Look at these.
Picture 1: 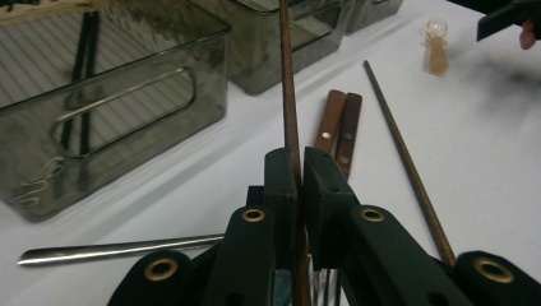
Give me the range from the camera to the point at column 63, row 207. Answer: 6.5 inches.
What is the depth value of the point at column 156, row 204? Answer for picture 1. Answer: 7.0 inches.
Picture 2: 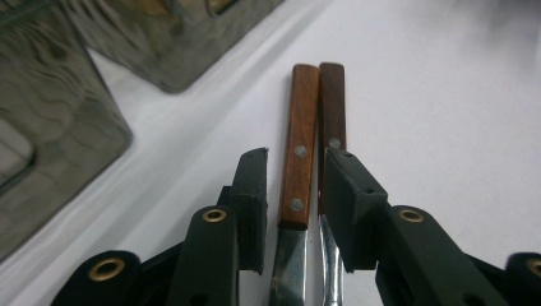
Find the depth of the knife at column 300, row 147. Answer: 5.4 inches.
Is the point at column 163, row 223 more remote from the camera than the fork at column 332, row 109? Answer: No.
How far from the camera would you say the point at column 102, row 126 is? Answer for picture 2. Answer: 4.7 inches.
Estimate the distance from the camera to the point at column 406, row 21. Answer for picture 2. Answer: 8.8 inches.
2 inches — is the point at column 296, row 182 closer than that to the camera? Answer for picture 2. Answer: No.
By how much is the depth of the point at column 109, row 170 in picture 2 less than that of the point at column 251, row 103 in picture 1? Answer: 4.6 inches.
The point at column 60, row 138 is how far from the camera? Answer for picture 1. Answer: 5.4 inches.
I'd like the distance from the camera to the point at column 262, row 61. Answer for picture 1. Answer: 9.2 inches.
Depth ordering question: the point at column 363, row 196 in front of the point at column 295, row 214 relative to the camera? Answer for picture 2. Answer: Yes.
